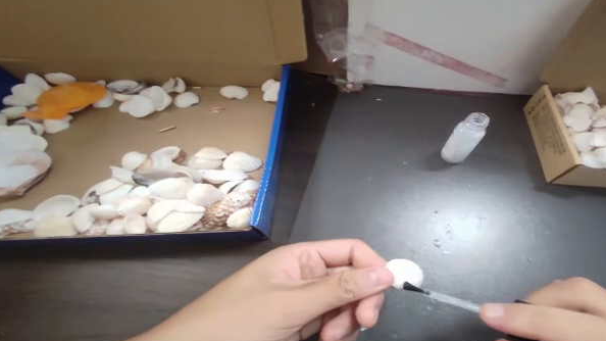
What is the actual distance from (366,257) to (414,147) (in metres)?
0.152

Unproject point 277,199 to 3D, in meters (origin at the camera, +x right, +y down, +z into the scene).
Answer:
(-0.018, 0.031, 0.272)

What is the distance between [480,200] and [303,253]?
15.9 cm

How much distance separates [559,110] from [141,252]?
0.370 m

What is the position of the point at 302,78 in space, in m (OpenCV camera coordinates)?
(0.001, -0.132, 0.350)

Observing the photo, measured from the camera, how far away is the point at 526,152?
27.0 cm

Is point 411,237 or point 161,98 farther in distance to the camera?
point 161,98

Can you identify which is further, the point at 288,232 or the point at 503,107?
the point at 503,107

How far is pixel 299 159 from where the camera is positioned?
0.951ft

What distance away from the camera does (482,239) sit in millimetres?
229

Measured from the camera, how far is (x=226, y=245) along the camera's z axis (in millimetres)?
260

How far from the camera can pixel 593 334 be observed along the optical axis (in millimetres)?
92

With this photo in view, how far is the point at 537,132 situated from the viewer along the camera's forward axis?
0.871 feet

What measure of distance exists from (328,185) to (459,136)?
0.120 meters

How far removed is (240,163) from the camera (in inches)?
11.28

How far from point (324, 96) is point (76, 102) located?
22.1 centimetres

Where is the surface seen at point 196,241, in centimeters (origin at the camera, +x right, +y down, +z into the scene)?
(-7.5, 6.9, 26.8)

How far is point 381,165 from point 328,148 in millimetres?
54

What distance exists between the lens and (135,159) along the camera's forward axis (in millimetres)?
287

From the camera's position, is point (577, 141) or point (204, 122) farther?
point (204, 122)

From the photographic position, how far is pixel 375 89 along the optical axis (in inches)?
13.24
